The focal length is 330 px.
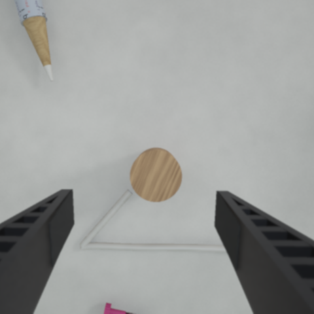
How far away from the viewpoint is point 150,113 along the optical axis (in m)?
0.223

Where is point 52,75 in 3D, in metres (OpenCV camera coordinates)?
(-0.072, -0.056, 0.222)

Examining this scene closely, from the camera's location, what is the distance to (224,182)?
227mm

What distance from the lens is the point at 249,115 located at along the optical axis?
22.4cm

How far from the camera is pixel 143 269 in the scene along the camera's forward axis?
0.231 metres

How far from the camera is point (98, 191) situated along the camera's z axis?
227mm

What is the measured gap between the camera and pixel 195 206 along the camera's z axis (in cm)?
22.8

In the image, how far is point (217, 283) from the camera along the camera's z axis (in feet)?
0.759

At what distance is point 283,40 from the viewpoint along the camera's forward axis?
22.0 centimetres

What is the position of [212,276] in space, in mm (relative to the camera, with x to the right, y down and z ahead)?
(38, 84, 231)

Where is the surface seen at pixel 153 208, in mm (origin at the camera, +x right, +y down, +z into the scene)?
(-3, 36, 228)

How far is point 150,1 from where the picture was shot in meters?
0.218
